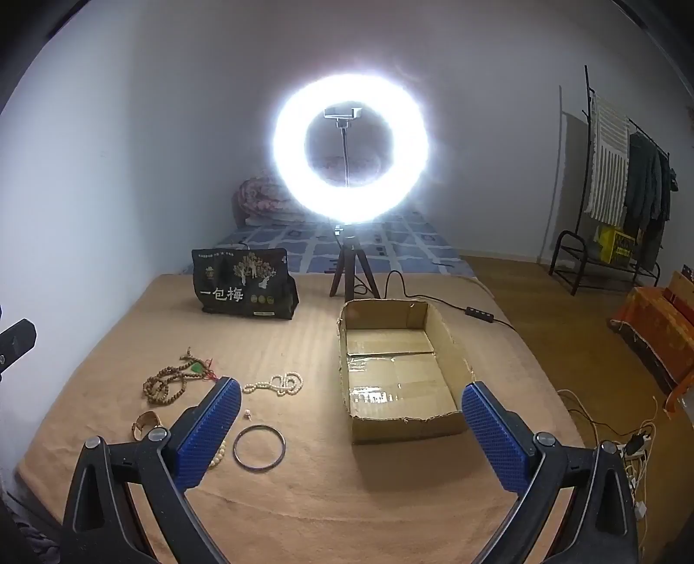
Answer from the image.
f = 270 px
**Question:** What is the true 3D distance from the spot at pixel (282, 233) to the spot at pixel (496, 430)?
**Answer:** Straight line: 116.2 cm.

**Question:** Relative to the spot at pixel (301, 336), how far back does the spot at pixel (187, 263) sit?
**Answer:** Just about 36.1 cm.

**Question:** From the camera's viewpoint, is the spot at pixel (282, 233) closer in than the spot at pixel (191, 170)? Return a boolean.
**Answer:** False

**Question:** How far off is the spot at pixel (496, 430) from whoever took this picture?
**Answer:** About 7.3 cm.

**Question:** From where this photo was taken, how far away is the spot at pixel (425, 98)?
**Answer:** It's about 128.5 cm away.

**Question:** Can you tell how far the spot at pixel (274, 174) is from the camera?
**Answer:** About 112.0 cm.

